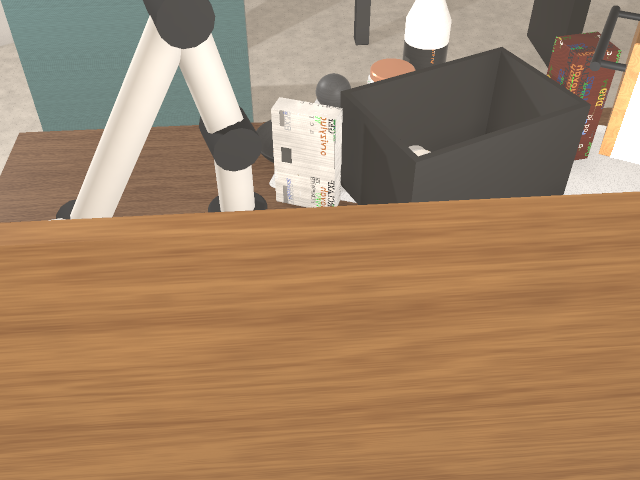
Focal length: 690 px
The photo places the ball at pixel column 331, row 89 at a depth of 1242 millimetres.
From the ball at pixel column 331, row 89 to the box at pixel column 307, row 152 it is 278 millimetres.
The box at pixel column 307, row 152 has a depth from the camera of 1008 millimetres.
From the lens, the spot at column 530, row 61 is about 3227 millimetres away.
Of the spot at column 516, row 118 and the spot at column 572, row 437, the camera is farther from the spot at column 516, row 118.
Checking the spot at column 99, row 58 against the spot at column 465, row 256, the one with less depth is the spot at column 465, row 256.
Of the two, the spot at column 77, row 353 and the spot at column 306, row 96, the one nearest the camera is the spot at column 77, row 353.
